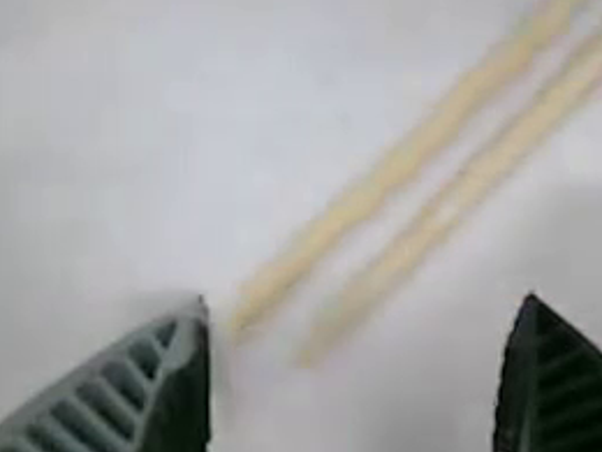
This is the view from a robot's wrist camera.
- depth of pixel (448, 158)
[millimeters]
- It's 192 mm away.
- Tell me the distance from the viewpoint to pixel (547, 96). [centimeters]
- Estimated at 18.6 cm.
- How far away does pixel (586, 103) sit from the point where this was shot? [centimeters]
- It's about 18.6 cm away.
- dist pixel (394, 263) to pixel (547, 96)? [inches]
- Around 1.7 in, point to point.
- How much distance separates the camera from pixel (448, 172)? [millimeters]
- That's 193 mm.
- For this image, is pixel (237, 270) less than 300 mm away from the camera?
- Yes
